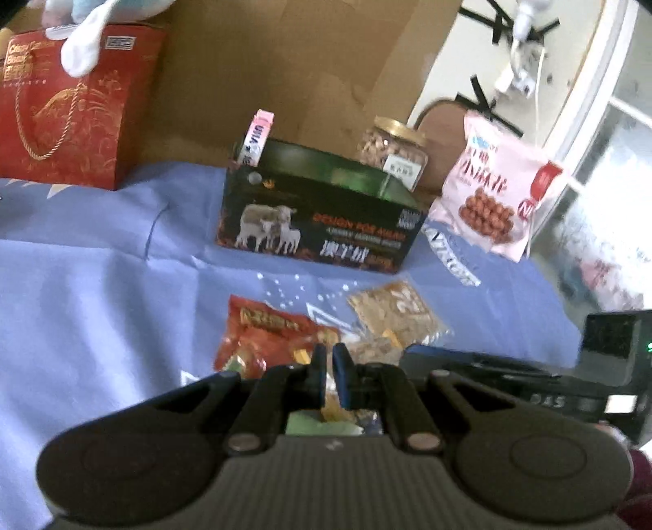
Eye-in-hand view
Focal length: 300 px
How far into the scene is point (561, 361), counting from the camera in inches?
Point (561, 361) sits about 13.4 inches away.
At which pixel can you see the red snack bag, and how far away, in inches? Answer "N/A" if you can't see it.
(273, 336), 7.8 inches
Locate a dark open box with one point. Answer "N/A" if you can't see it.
(318, 222)
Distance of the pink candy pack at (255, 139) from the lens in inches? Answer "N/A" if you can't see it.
Estimated at 11.8 inches.
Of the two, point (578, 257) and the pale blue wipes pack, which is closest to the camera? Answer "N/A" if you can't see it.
N/A
